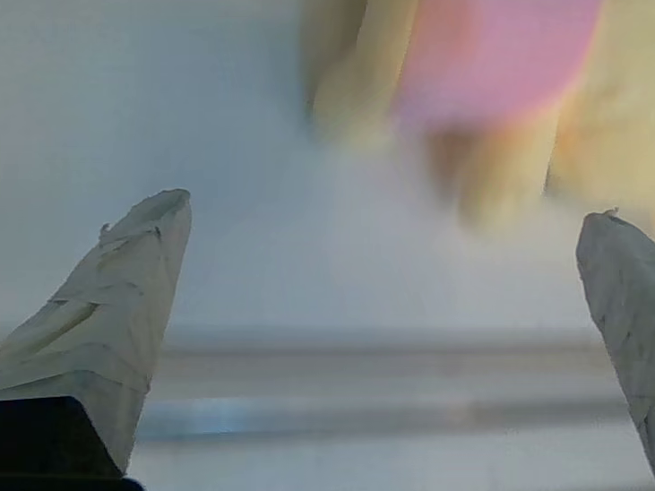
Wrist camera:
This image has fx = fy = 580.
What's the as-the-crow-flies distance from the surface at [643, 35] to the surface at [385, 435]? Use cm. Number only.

18.9

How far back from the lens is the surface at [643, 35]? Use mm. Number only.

227

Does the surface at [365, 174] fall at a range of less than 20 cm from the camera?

no

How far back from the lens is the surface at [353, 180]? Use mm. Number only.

248

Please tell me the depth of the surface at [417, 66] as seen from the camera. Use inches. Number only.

8.4

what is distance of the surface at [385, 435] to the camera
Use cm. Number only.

23.6

